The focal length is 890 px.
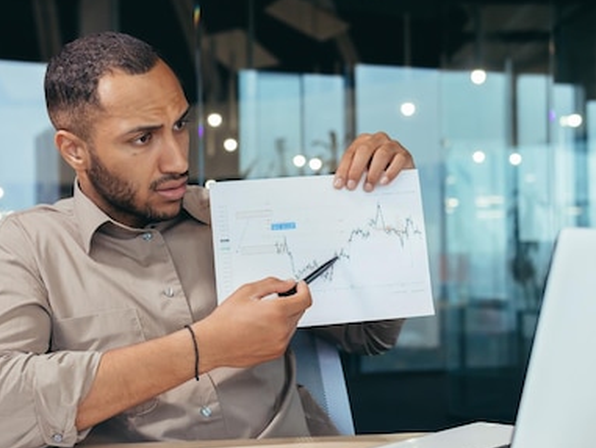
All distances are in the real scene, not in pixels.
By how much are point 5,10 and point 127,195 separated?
2885 millimetres

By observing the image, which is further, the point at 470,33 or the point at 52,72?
the point at 470,33

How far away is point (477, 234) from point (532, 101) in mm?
767

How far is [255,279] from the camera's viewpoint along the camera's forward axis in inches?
58.9

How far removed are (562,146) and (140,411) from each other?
3633 mm

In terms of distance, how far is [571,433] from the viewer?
854 millimetres

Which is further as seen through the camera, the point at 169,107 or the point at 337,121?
the point at 337,121

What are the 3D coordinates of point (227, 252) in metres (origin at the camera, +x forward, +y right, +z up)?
(1.50, -0.12, -0.05)

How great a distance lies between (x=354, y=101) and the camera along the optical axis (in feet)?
15.5

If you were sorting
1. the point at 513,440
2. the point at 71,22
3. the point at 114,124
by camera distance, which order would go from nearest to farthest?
the point at 513,440, the point at 114,124, the point at 71,22

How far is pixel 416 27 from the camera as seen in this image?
480 cm

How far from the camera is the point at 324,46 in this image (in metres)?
4.73

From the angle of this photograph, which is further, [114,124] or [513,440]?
[114,124]

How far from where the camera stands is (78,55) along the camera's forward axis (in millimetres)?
1657

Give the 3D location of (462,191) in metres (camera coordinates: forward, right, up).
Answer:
(4.73, 0.88, 0.17)

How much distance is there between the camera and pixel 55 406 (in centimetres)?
129

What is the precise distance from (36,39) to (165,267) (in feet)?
9.45

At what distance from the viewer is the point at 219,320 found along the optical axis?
1.33 m

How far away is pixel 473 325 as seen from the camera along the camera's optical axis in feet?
15.8

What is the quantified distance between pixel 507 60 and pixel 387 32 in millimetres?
664

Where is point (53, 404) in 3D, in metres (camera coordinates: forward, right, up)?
(1.29, -0.35, -0.26)

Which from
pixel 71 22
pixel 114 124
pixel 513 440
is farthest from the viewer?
pixel 71 22

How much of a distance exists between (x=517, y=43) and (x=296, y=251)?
3.59m
